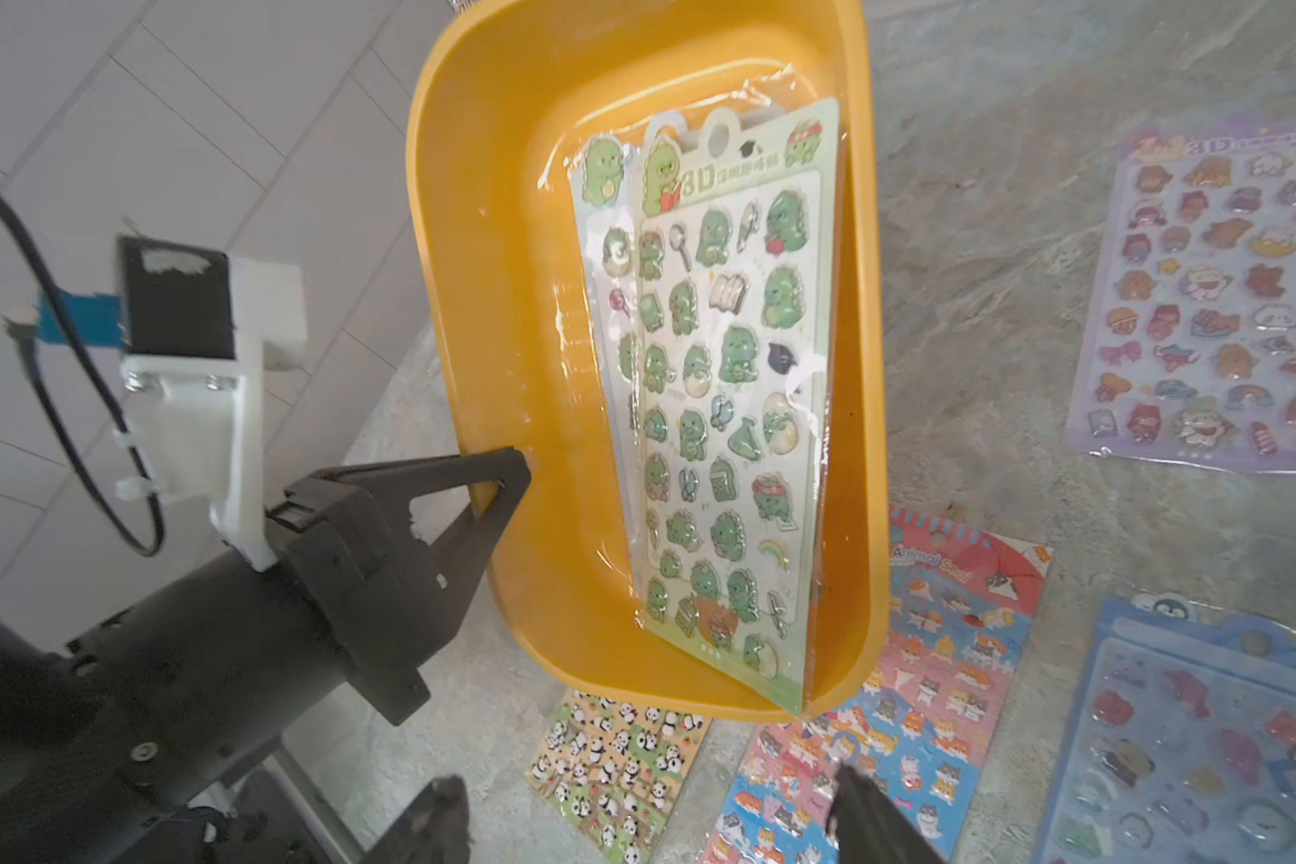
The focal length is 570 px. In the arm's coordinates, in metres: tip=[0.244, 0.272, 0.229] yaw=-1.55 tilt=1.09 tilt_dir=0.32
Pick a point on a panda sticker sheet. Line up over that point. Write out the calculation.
Panda sticker sheet: at (614, 756)
Spot straight below the gripper: (881, 833)
Offset right in the image ≈ -0.142 m
Offset up in the image ≈ 0.037 m
Image right, in the arm's axes = (cos(yaw), sin(yaw)) = (cos(-1.55), sin(-1.55)) = (0.021, -1.000)
Image up, in the arm's axes = (-sin(yaw), cos(yaw)) = (1.000, 0.021)
Move = offset right × image right + offset up × image up = -0.142 × (0.021, -1.000) + 0.037 × (1.000, 0.021) = (0.034, 0.143) m
Goal = tip + move = (0.244, 0.272) + (0.034, 0.143) = (0.278, 0.415) m
Length of the move = √(0.034² + 0.143²) = 0.147 m
Lined up before moving (within 0.02 m)? 0.147 ≥ 0.02, so no
